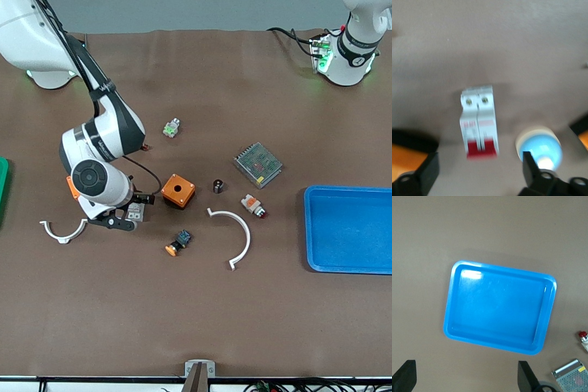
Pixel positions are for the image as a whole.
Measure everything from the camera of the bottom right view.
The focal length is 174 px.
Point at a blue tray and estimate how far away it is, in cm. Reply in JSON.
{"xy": [498, 308], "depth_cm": 58.4}
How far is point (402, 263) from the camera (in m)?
0.592
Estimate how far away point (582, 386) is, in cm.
55.8
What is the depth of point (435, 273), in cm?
58.7
